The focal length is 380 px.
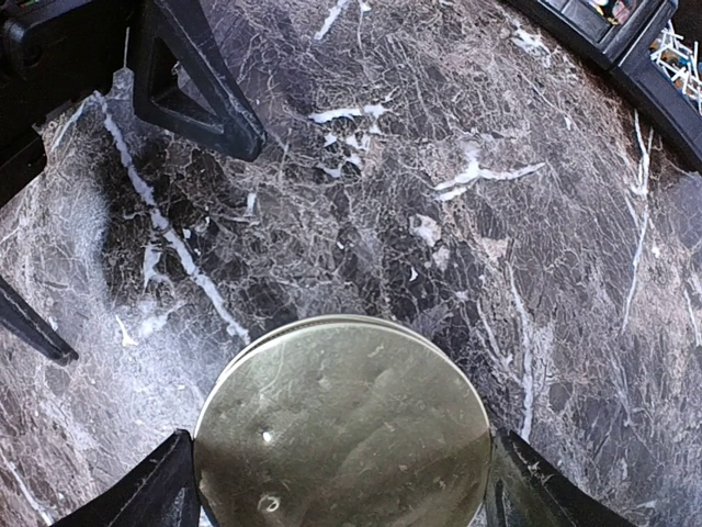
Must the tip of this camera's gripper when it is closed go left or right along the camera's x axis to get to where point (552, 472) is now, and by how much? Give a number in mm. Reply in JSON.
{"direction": "right", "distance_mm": 47}

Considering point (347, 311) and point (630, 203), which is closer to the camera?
point (347, 311)

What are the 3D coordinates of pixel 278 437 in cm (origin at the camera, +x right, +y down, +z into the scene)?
(-1.6, 4.4, 8.8)

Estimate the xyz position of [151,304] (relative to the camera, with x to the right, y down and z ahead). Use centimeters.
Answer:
(-8.7, 1.9, 15.8)

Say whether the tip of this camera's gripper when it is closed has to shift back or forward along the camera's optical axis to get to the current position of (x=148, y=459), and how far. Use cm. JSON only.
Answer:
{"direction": "back", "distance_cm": 2.0}

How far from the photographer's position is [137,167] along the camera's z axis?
16.8cm

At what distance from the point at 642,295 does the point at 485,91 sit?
154mm

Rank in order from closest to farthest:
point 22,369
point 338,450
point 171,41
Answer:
point 338,450, point 171,41, point 22,369

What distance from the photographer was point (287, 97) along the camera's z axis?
179 mm

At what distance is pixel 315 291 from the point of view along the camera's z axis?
0.164 m

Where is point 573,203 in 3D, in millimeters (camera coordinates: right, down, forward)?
(130, -34, 181)

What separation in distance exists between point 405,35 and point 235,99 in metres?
0.129

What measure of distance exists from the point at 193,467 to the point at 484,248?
0.500 ft

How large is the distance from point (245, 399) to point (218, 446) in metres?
0.015

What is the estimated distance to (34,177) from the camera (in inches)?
4.41

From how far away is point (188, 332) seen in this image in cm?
15.8

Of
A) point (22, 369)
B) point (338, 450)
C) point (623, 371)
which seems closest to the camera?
point (338, 450)

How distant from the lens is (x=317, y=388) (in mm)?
90

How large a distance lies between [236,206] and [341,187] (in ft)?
0.163

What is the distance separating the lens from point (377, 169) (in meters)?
0.175

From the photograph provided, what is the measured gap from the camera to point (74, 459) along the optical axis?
0.142 metres

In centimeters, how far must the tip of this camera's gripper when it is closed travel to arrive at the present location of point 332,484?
1.0

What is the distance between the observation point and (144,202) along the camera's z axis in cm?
16.5

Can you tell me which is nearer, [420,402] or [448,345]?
[420,402]

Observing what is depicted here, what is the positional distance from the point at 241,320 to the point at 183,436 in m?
0.076

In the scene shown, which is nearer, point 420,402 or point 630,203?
point 420,402

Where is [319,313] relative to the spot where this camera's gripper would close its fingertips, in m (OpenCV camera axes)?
(-0.009, -0.030, 0.069)
